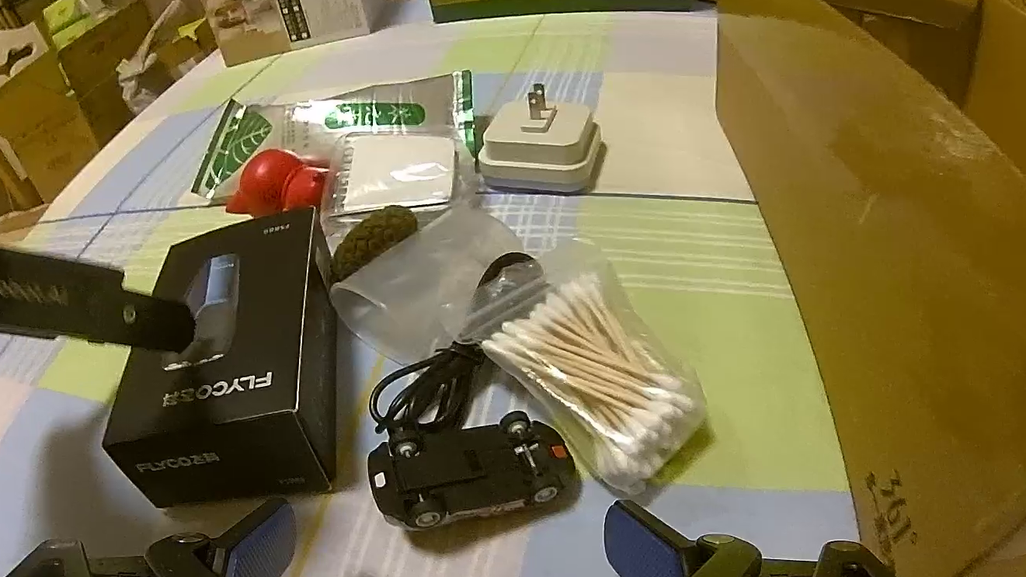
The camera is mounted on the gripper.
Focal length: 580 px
Q: Suppose a cable pulls the upturned toy car and the white plug adapter toward the lens at the same speed. Does the upturned toy car arrive first?
A: yes
Q: From the viewpoint of someone facing the lens, which side is the red toy on when compared to the white plug adapter, right or left?
A: right
Q: Imagine a barrier running down the left edge of the frame. Which would be nearer to it sideways, the upturned toy car or the red toy?
A: the red toy
